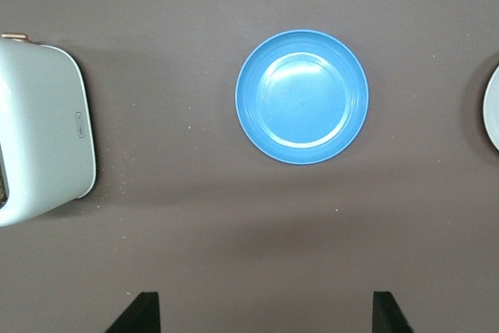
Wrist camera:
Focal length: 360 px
### Does a 90 millimetres opening suffice to grasp the blue plate across its width?
[A] No
[B] Yes
A

